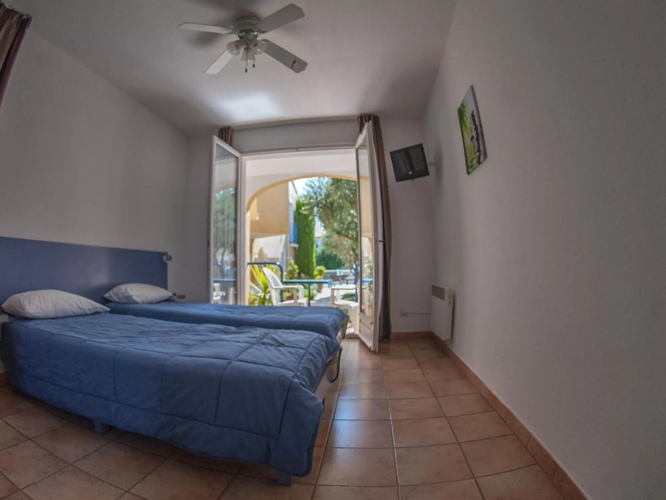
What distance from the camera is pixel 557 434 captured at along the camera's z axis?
1.30 meters

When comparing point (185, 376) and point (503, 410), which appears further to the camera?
point (503, 410)

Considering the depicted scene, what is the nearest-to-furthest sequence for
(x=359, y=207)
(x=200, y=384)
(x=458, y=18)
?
(x=200, y=384)
(x=458, y=18)
(x=359, y=207)

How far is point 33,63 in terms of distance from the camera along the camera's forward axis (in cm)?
232

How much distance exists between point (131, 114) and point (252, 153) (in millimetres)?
1430

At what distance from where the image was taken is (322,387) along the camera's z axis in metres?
1.76

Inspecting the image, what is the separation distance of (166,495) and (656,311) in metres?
1.70

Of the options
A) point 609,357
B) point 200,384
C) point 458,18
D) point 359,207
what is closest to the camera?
point 609,357

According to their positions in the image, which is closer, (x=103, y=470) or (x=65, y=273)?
(x=103, y=470)

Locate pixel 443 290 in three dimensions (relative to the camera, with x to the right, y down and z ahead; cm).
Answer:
(105, 39, 299)

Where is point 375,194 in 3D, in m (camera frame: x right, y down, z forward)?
(0.46, -0.61, 3.40)

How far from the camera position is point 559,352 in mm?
1300

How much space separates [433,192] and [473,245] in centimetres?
146

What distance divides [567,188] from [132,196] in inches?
148

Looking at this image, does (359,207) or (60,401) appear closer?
(60,401)

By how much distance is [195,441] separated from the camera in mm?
1220

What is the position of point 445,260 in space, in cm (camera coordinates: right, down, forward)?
(114, 10, 320)

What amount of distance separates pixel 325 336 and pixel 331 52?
2.40 meters

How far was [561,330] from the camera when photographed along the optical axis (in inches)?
50.8

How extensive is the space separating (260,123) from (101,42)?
1.82 metres

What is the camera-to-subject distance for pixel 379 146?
381 cm

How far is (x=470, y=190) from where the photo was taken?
7.85 ft

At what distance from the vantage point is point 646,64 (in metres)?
0.88
